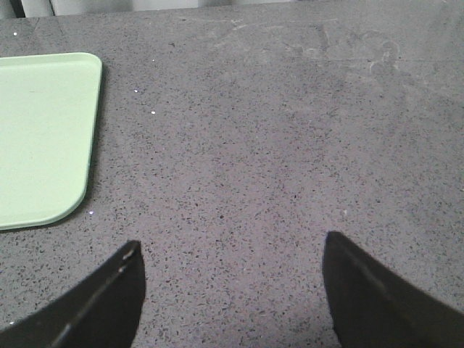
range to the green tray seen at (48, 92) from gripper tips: 0.41 m.
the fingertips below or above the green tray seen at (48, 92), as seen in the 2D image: Below.
